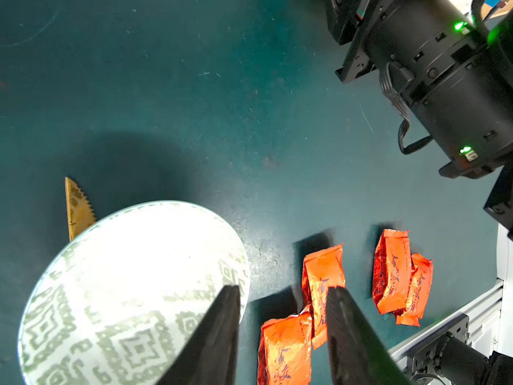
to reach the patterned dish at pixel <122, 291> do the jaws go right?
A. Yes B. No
B
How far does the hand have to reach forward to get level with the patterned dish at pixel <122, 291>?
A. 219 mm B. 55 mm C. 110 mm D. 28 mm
B
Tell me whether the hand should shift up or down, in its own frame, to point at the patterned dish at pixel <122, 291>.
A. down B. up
A
